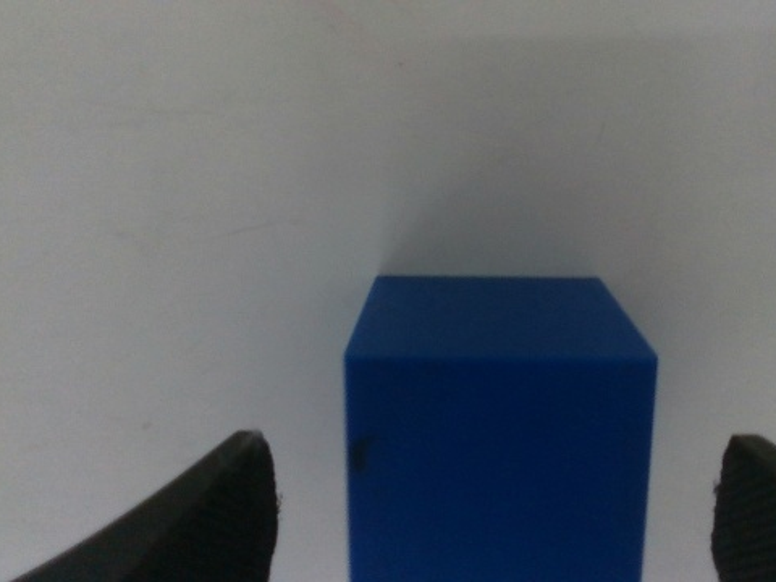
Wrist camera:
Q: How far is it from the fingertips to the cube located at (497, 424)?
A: 1.1 centimeters
